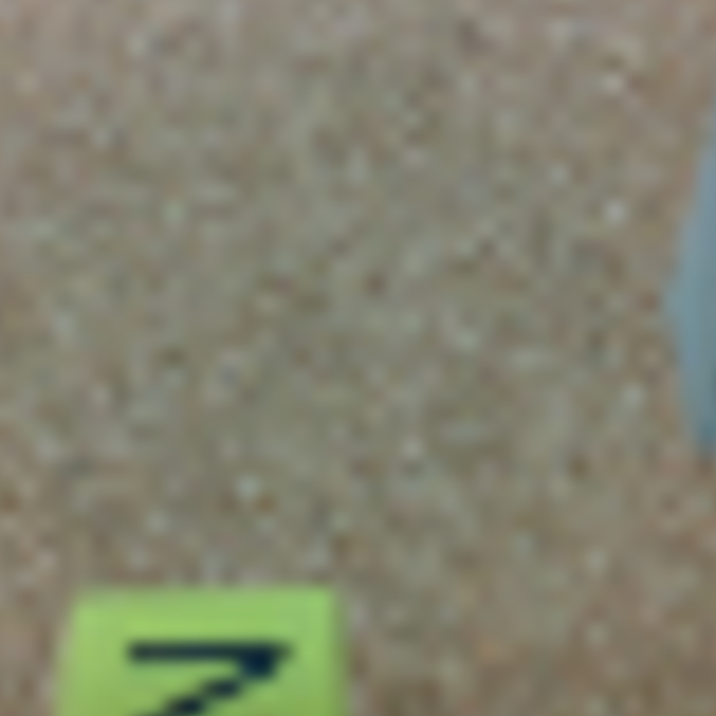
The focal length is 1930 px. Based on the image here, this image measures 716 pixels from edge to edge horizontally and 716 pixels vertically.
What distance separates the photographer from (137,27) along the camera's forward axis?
1.205 feet

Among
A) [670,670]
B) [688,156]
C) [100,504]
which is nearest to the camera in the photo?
[670,670]

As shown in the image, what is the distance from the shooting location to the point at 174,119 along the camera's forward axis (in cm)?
35.2

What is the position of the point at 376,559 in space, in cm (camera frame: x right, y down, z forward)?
(0.3, 3.0, 29.0)

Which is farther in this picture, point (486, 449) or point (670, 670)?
point (486, 449)

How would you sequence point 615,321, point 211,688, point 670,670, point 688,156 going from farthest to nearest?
1. point 688,156
2. point 615,321
3. point 670,670
4. point 211,688

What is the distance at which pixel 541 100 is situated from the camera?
13.87 inches

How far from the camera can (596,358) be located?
12.37 inches

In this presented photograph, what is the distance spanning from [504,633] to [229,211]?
0.318 feet

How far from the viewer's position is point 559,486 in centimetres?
29.9

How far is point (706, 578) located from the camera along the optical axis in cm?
28.7

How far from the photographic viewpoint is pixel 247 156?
346 millimetres

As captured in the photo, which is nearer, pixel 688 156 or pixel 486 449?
pixel 486 449

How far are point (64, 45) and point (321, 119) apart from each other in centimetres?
5.3

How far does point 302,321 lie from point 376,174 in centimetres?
3.6

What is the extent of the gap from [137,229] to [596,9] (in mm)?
100

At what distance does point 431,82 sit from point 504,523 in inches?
3.88

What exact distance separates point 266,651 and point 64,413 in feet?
0.268

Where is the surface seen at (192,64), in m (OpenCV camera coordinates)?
(-0.031, -0.055, 0.361)

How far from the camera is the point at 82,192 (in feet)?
1.117

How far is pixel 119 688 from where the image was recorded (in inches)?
9.37

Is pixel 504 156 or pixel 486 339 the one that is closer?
pixel 486 339

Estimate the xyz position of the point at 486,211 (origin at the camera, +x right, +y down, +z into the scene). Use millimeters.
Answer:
(22, -26, 336)
